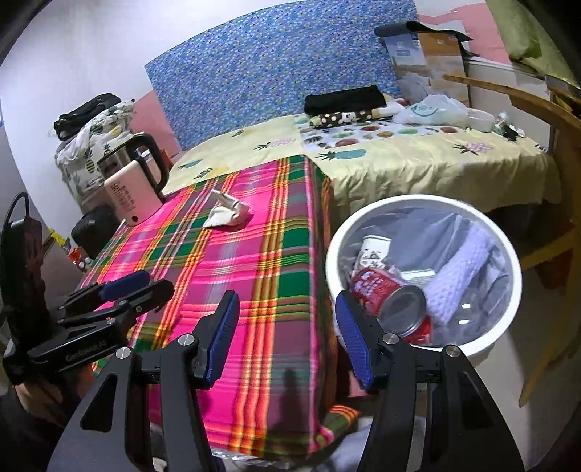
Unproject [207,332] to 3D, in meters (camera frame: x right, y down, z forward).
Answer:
(-0.031, 0.037, 0.082)

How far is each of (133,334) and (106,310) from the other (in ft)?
0.561

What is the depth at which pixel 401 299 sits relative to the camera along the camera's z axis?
0.538ft

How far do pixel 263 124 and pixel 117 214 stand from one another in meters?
1.056

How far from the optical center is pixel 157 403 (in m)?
0.153

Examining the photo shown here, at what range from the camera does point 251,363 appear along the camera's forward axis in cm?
18.1

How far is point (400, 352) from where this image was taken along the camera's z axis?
67 mm

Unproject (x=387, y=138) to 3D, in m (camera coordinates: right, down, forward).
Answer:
(0.384, -0.379, 0.706)

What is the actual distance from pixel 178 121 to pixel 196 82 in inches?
13.08

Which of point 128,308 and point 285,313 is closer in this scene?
point 128,308

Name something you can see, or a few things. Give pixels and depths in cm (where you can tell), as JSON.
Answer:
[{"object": "pink plaid tablecloth", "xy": [252, 266], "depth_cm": 28.1}, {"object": "bed", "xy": [418, 156], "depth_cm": 54.8}, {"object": "white bin", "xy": [508, 291]}, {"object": "crumpled white paper carton", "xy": [228, 212], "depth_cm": 36.7}, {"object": "paper cup", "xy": [374, 251], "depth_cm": 26.3}, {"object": "pink electric kettle", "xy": [131, 185], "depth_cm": 47.2}]

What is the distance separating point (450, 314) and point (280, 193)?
33.4cm

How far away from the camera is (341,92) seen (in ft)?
3.139

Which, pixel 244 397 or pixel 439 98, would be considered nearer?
pixel 244 397

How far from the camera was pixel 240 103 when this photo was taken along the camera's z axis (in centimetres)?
127.2

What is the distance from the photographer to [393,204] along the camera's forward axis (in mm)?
294

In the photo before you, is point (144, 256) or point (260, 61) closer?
point (144, 256)

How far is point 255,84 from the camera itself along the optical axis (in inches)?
46.49
